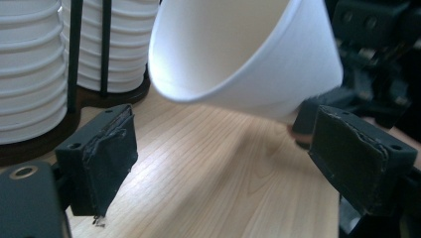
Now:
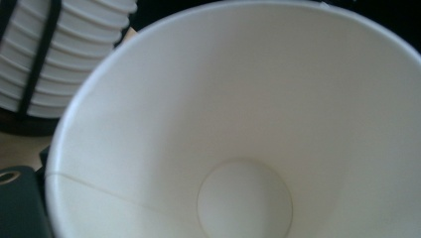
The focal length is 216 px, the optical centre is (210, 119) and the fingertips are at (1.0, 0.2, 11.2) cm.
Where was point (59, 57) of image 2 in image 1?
[118, 38]
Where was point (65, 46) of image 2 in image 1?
[120, 27]
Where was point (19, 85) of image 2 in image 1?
[97, 68]
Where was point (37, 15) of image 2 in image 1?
[96, 6]
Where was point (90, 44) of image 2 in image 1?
[138, 20]
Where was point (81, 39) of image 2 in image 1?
[131, 17]
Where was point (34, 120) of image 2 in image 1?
[113, 96]
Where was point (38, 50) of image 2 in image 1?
[103, 35]
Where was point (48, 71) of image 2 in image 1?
[114, 53]
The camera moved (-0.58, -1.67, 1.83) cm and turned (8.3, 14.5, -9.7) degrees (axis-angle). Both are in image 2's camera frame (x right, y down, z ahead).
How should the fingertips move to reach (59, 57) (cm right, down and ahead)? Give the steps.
In image 1: (118, 38)
Lens distortion: small
Without the rotation = (118, 38) rotated by (-8.3, -14.5, 9.7) degrees = (66, 43)
Shift in y = 43 − 57 = -14 px
Pixels from centre = 43 − 119 = -76 px
Depth = (focal length × move down − pixels from centre × move ahead) / shift = (216 × (-1.67) − (-76) × 1.83) / (-14) = (-360.72 − (-139.08)) / (-14) = -221.64 / (-14) = 15.8 cm
Right of the camera ≈ -11.2 cm
Down from the camera ≈ -4.6 cm
From the fingertips = (right, down, depth) − fingertips = (-11.2, -4.6, 15.8) − (1.0, 0.2, 11.2) = (-12.2, -4.8, 4.6) cm
Between the fingers? no
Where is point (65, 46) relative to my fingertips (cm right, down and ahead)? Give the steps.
In image 1: (120, 27)
Lens distortion: small
Without the rotation = (120, 27) rotated by (-8.3, -14.5, 9.7) degrees = (72, 33)
Shift in y = 33 − 46 = -13 px
Pixels from centre = 33 − 119 = -86 px
Depth = (focal length × move down − pixels from centre × move ahead) / shift = (216 × (-1.67) − (-86) × 1.83) / (-13) = (-360.72 − (-157.38)) / (-13) = -203.34 / (-13) = 15.6 cm
Right of the camera ≈ -10.6 cm
Down from the camera ≈ -5.4 cm
From the fingertips = (right, down, depth) − fingertips = (-10.6, -5.4, 15.6) − (1.0, 0.2, 11.2) = (-11.6, -5.6, 4.4) cm
Between the fingers? no
